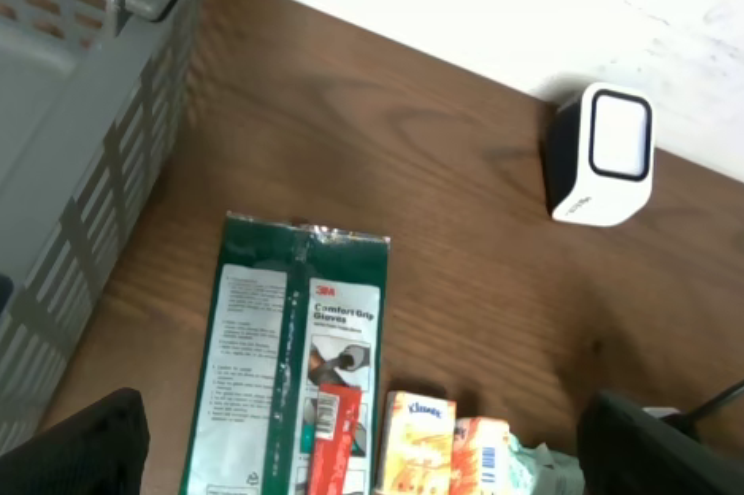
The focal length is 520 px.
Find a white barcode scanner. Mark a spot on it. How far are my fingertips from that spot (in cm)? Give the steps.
Where the fingertips would meet: pixel (354, 418), depth ≈ 9.5 cm
White barcode scanner: pixel (600, 134), depth ≈ 49.0 cm
Ahead = object depth - fingertip depth = 49.0 - 9.5 = 39.5 cm
Right of the fingertips ≈ 23.1 cm
Down from the fingertips ≈ -13.1 cm
Total distance = sqrt(ahead^2 + right^2 + down^2) = sqrt(39.5^2 + 23.1^2 + (-13.1)^2) = 47.6 cm
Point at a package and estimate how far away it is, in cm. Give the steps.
Pixel: (413, 479)
Opposite edges: (383, 445), (451, 451)
Size in the image = sqrt((451 - 383)^2 + (451 - 445)^2) = 68 px
Actual size ≈ 5.1 cm
Depth = focal length * actual size / size in the image = 520 * 5.1 / 68 = 39.0 cm
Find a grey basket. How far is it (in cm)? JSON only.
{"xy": [18, 45], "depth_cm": 40.9}
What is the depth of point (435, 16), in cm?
52.1
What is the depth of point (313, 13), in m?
0.539
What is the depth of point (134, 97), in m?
0.218
